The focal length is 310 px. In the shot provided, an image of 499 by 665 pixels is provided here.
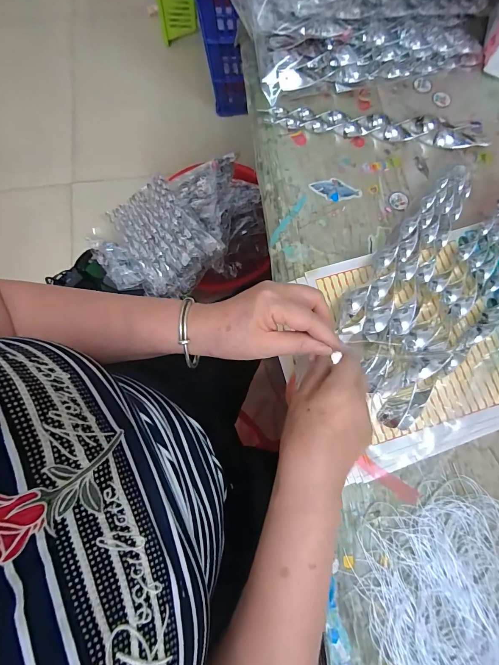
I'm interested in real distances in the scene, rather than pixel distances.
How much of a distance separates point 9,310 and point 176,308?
0.414ft

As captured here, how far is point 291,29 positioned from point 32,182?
1251 millimetres

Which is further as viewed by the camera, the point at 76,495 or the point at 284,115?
the point at 284,115

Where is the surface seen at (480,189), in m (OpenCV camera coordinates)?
(0.299, -0.184, 0.364)

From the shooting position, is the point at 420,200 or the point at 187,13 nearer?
the point at 420,200

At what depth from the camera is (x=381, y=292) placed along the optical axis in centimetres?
34.4

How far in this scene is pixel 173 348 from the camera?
0.279 metres

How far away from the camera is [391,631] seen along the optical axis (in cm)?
28.3

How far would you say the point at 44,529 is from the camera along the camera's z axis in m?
0.176

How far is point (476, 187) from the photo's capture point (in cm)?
36.1

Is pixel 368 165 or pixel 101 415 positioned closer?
pixel 101 415

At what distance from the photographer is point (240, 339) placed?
0.258m

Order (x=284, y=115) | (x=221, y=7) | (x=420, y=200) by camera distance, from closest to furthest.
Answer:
(x=420, y=200)
(x=284, y=115)
(x=221, y=7)

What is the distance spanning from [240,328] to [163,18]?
182.6 centimetres

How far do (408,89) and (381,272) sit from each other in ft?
0.998

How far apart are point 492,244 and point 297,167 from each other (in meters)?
0.258

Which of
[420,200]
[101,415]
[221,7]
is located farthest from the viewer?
[221,7]

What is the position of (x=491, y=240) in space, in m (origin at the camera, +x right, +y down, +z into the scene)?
(0.290, -0.109, 0.336)

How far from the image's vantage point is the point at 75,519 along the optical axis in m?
0.184

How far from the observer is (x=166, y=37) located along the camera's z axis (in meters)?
1.418

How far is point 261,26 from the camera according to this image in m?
0.367

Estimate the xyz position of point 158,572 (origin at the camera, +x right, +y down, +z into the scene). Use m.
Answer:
(-0.050, 0.141, 0.190)

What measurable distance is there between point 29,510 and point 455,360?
37.4cm
